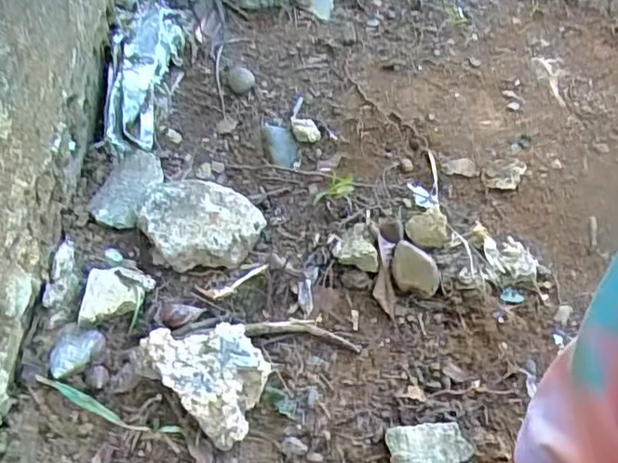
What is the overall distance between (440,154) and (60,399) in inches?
18.31

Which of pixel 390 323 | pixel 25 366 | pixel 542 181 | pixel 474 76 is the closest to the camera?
pixel 25 366

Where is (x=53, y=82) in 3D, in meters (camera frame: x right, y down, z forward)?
(-0.223, -0.131, 0.530)

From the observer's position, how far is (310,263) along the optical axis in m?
0.620

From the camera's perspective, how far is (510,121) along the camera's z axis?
0.732 meters

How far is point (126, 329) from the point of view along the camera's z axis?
0.556 m

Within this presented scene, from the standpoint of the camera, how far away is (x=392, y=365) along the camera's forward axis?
547 millimetres

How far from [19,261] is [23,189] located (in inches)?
2.24

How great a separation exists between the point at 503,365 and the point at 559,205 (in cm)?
20.5

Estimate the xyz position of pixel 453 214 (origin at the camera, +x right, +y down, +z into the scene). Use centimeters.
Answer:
(15.4, -1.8, 64.3)

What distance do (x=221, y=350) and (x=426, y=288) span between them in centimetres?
20.4

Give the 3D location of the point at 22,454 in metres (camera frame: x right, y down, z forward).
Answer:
(-0.213, 0.166, 0.452)

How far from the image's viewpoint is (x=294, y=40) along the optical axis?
842mm

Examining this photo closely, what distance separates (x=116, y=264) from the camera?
58.5 cm

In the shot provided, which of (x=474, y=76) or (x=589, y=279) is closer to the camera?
(x=589, y=279)

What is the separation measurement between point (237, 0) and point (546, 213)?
1.777 feet

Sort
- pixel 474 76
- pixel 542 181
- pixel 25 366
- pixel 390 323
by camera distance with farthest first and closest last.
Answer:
pixel 474 76, pixel 542 181, pixel 390 323, pixel 25 366

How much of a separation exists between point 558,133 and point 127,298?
51.4 cm

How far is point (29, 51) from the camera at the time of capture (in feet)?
1.536

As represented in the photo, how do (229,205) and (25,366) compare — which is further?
(229,205)

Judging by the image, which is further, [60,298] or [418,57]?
[418,57]

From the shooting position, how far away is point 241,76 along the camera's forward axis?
78.9 cm

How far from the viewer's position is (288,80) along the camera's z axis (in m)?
0.798
